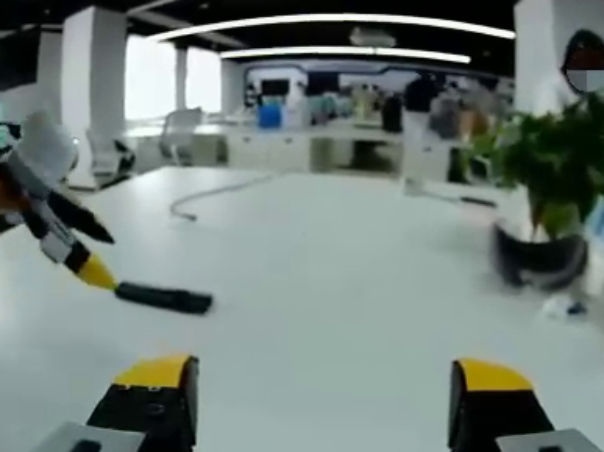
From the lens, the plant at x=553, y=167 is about 392 mm away.
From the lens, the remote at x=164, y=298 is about 401 mm away.
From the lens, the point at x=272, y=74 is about 4957 mm away.
